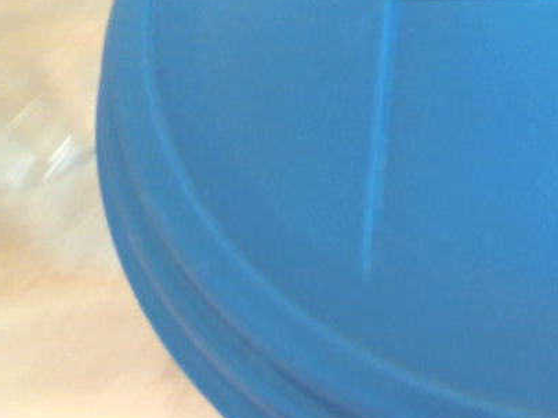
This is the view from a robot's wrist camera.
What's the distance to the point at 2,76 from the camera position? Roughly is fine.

Approximately 43 centimetres

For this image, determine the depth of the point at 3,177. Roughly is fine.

Approximately 41 centimetres

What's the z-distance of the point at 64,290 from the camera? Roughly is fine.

Approximately 39 centimetres

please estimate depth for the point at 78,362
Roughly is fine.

Approximately 38 centimetres

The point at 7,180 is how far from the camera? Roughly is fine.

Approximately 41 centimetres

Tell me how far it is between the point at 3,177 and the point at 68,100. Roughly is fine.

Approximately 5 centimetres

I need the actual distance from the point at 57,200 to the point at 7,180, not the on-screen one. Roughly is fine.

Approximately 3 centimetres

